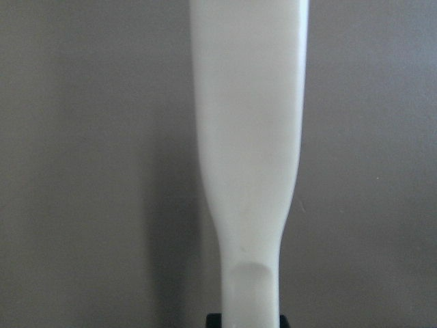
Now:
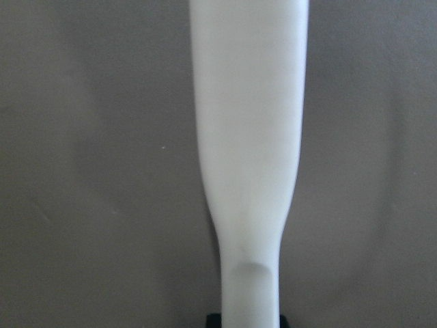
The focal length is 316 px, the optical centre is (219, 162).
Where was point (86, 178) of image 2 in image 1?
[333, 189]
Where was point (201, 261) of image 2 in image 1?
[383, 248]
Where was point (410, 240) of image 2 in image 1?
out of view
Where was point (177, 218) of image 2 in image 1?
[376, 220]
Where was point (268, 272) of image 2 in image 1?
moved
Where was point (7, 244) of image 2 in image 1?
hidden
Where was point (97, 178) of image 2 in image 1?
[339, 190]
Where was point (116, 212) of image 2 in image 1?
[344, 211]
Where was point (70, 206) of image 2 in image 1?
[320, 204]
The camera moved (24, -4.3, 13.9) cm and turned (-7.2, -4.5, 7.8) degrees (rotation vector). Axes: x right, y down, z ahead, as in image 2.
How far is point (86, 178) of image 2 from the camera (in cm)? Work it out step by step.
In image 1: (333, 189)
Lens distortion: small
Without the rotation = (333, 189) rotated by (7.2, 4.5, -7.8) degrees = (362, 132)
Parallax in x = 362 − 86 = 276 px
Pixels from centre = 362 − 219 = 143 px
Depth = (focal length × move right − pixels from centre × move ahead) ÷ parallax = (316 × 24 − 143 × 13.9) ÷ 276 = (7584 − 1987.7) ÷ 276 = 5596.3 ÷ 276 = 20.3 cm
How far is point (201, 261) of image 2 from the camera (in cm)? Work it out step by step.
In image 1: (383, 248)
Lens distortion: small
Without the rotation = (383, 248) rotated by (7.2, 4.5, -7.8) degrees = (420, 185)
Parallax in x = 420 − 201 = 219 px
Pixels from centre = 420 − 219 = 201 px
Depth = (focal length × move right − pixels from centre × move ahead) ÷ parallax = (316 × 24 − 201 × 13.9) ÷ 219 = (7584 − 2793.9) ÷ 219 = 4790.1 ÷ 219 = 21.9 cm
